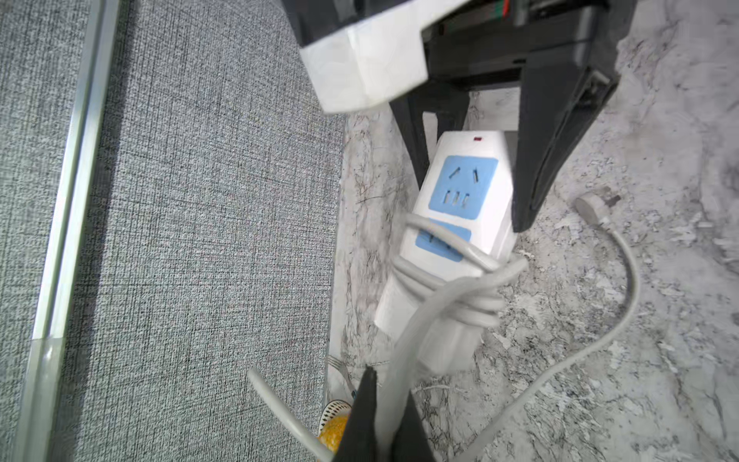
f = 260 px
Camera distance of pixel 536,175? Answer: Approximately 123 mm
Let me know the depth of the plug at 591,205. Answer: Approximately 299 mm
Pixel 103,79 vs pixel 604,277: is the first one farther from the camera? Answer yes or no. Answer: Yes
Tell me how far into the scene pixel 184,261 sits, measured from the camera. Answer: Approximately 501 mm
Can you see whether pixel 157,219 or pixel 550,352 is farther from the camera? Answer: Pixel 157,219
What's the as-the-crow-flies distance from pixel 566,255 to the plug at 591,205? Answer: Approximately 60 mm
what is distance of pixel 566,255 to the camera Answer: Approximately 314 mm
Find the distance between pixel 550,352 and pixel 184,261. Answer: Approximately 620 mm
